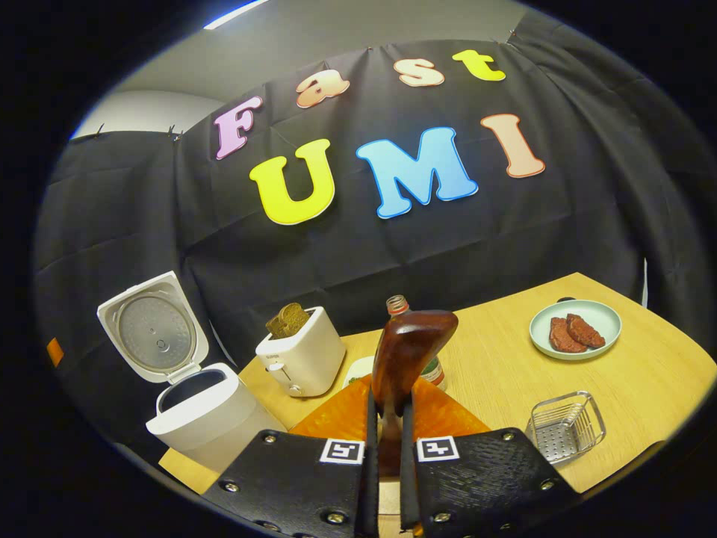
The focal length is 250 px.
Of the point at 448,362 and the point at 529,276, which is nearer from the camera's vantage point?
the point at 448,362

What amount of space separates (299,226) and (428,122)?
1.978ft

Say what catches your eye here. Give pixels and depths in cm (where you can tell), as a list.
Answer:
- wire chopstick holder (564, 426)
- white toaster (301, 352): 46.1 cm
- table (504, 366): 34.8 cm
- wooden spoon (408, 352): 8.8 cm
- plate (606, 313)

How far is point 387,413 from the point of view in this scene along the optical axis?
102 mm

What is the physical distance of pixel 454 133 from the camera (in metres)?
0.64

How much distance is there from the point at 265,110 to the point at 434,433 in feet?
3.86

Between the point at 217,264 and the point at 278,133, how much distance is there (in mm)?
648

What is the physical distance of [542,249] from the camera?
0.62 m

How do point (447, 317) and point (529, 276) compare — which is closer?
point (447, 317)

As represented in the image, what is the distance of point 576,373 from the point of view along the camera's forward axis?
22.9cm

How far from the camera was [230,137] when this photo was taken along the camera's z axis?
2.612ft

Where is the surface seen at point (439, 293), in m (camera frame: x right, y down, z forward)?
(0.259, 0.089, 0.740)

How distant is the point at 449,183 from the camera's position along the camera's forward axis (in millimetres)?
670

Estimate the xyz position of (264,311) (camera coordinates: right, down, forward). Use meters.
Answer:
(-0.386, 0.192, 0.911)

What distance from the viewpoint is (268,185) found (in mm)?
801

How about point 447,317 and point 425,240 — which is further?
point 425,240

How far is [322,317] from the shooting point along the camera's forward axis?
57.1cm

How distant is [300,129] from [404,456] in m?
0.99
